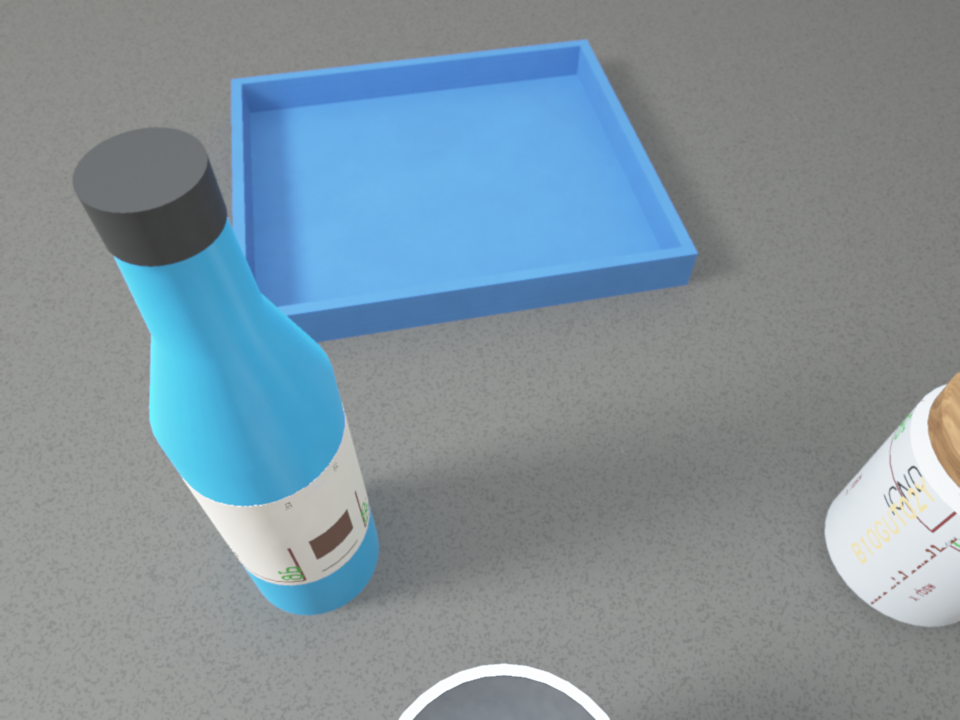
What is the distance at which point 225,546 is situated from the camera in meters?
0.359

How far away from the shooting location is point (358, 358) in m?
0.426

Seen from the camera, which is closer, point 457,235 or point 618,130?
point 457,235

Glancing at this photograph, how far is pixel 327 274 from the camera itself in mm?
460

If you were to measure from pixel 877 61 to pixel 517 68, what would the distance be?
0.295 metres

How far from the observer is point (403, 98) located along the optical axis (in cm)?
56.7

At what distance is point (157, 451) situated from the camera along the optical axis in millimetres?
390

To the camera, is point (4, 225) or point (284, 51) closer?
point (4, 225)

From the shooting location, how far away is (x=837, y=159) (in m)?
0.531

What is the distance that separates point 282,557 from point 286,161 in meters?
0.327

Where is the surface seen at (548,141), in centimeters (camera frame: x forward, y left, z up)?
(53.7, -4.9, 15.7)

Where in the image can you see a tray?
[446,190]

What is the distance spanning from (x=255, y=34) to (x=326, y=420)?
0.501m

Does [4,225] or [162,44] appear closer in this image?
[4,225]

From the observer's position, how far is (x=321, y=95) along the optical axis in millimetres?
556

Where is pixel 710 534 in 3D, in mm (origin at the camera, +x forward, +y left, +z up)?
(364, -112, -85)

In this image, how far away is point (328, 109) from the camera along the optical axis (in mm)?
559

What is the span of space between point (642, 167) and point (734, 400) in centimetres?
16.8
